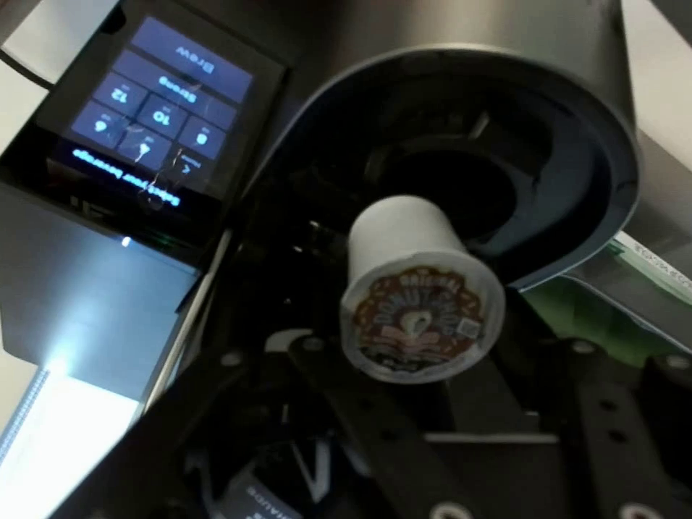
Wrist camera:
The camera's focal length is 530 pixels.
Q: What's the camera depth reading for the pod @ [403, 231]?
A: 0.152 m or so.
Q: Please report the distance between the lens and point [640, 281].
A: 0.393 m or so.
Q: Relative to the camera, is point [680, 178] farther off than point [267, 381]? Yes or no?
A: yes
Q: Along the camera's depth axis, how much farther is point [257, 69] than point [410, 71]?
A: Something like 0.107 m.
Q: Determine whether point [439, 106] is positioned at a distance of less than 0.09 m from the camera. Yes or no?
A: no
Q: Checking: how far is point [601, 374] from my camera right now?
A: Looks like 0.115 m.
Q: Point [640, 281] is how far from the pod @ [403, 231]?
A: I get 0.310 m.
